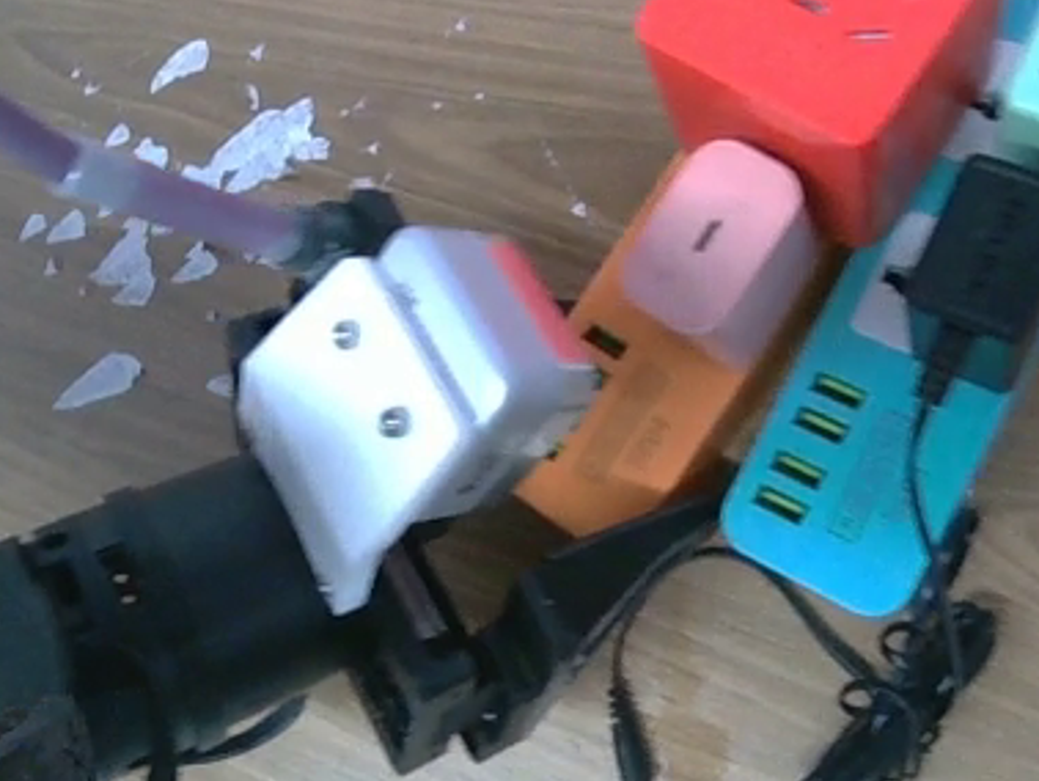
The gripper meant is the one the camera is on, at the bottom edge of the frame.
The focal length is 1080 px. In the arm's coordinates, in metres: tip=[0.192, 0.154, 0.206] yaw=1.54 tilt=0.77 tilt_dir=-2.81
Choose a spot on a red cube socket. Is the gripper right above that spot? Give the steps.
Red cube socket: at (828, 6)
Where the gripper would land: (834, 699)
Error right in the image: about 0.018 m
Error up in the image: about 0.143 m
Image right, in the arm's axes = (cos(yaw), sin(yaw)) = (cos(1.54), sin(1.54)) = (0.031, 1.000)
Image up, in the arm's axes = (-sin(yaw), cos(yaw)) = (-1.000, 0.031)
Move = error right * image right + error up * image up = 0.018 * (0.031, 1.000) + 0.143 * (-1.000, 0.031) = (-0.142, 0.022) m
Target = tip + move = (0.192, 0.154) + (-0.142, 0.022) = (0.050, 0.176) m
Length of the move = sqrt((-0.142)^2 + 0.022^2) = 0.144 m
Lined up (within 0.02 m)? 0.144 >= 0.02, so no
